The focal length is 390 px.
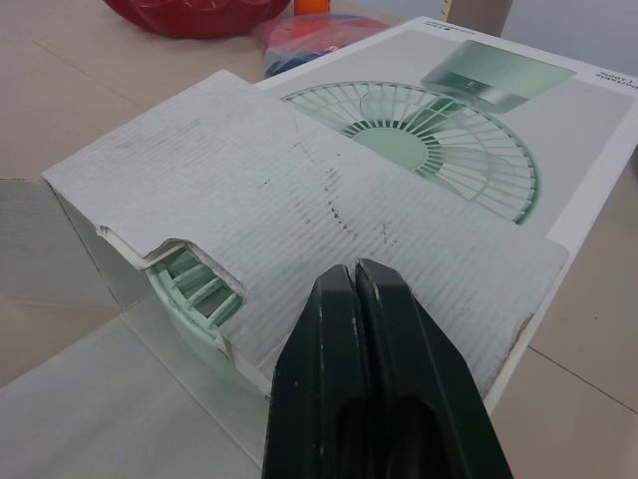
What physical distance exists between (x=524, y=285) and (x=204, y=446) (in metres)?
0.133

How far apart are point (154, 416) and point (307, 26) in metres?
0.389

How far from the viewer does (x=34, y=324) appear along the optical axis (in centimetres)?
18.9

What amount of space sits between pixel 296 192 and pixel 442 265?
0.051 metres

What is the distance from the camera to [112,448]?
153mm

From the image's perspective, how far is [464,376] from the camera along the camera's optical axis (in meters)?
0.064

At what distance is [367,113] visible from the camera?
167 millimetres

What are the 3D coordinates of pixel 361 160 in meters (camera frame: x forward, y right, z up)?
(0.138, 0.015, 0.028)

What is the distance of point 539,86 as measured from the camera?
18.9 cm

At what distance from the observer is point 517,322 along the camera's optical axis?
3.87 inches

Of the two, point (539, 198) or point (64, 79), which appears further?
point (64, 79)

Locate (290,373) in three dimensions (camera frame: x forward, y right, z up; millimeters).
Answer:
(66, -5, -22)

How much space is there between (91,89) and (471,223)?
37.6 cm

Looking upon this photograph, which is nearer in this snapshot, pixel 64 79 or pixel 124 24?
pixel 64 79

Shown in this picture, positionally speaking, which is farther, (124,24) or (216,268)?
(124,24)

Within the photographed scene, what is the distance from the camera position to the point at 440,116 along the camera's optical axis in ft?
0.550

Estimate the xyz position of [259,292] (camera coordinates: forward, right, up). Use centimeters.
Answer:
(10.3, -1.6, -1.4)

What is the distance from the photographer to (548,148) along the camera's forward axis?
0.506 feet

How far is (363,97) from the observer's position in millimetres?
177

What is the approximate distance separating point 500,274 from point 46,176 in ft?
0.485

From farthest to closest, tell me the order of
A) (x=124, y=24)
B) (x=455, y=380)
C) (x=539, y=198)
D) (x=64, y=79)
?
(x=124, y=24), (x=64, y=79), (x=539, y=198), (x=455, y=380)

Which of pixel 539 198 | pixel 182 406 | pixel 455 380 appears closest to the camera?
pixel 455 380

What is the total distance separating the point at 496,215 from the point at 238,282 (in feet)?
0.279
